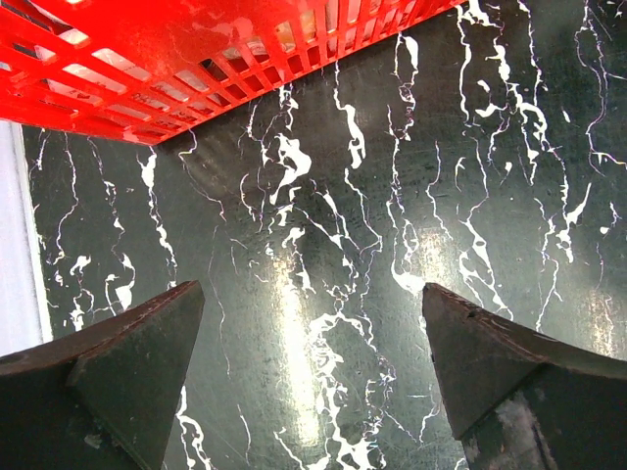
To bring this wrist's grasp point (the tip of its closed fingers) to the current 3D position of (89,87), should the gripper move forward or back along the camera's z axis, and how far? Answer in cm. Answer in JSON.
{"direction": "forward", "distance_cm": 4.0}

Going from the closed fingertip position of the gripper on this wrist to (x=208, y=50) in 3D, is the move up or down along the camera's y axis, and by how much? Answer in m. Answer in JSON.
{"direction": "up", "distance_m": 0.120}

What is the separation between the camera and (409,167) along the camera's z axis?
312mm

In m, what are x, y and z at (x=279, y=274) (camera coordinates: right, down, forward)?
(-0.030, 0.030, 0.321)

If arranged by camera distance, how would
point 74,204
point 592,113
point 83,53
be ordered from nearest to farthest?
point 83,53 < point 592,113 < point 74,204

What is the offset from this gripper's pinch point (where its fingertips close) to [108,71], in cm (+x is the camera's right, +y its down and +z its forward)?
(-9.7, -9.9, 3.1)

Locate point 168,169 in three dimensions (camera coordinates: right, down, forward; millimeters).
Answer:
(-126, -59, 327)

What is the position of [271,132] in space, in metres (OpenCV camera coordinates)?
(-0.036, -0.089, 0.319)

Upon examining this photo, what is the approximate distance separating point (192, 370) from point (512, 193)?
0.306 metres

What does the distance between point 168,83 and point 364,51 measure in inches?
6.69

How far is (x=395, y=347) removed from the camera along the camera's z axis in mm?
316

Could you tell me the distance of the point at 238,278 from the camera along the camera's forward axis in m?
0.324

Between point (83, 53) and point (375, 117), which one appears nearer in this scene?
point (83, 53)

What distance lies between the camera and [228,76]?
0.801 ft

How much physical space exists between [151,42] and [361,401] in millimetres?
293

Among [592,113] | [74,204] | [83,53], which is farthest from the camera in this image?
[74,204]

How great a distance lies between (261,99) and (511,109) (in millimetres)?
204

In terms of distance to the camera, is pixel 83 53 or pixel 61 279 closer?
pixel 83 53

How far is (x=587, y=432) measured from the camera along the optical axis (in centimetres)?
6.1

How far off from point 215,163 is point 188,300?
213 millimetres

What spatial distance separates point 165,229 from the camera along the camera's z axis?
32.8 centimetres

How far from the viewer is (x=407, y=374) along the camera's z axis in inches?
12.42

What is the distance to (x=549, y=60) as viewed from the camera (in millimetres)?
302

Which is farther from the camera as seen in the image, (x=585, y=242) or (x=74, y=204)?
(x=74, y=204)

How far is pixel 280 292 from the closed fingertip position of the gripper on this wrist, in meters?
0.177

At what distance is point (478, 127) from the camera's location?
307 millimetres

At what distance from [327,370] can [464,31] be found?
0.300 meters
